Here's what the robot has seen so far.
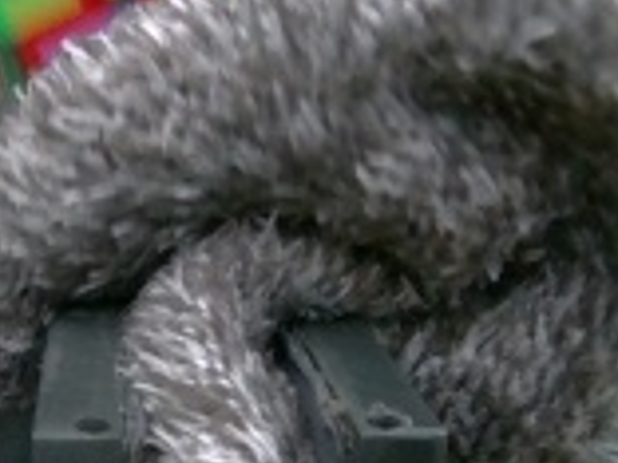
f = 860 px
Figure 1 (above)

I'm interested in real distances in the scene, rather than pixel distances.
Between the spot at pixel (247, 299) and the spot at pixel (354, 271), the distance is 1.2 centimetres.
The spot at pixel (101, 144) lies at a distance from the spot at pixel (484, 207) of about 3.8 centimetres.
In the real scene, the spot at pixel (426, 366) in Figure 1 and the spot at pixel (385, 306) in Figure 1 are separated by 0.8 centimetres, point to point.
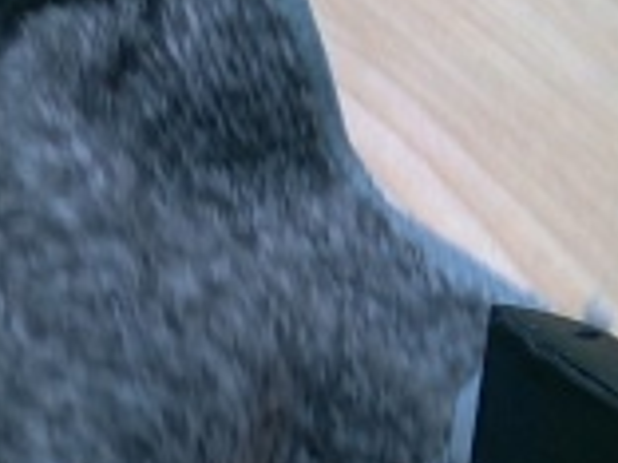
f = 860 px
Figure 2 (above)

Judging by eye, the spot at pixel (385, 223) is 18.8 centimetres from the camera.
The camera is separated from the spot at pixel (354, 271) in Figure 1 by 9.2 centimetres.
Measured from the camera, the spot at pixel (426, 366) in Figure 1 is 9.7 centimetres away.
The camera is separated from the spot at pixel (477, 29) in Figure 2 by 24.0 centimetres.
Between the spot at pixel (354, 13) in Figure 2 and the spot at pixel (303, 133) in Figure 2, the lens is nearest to the spot at pixel (303, 133) in Figure 2.
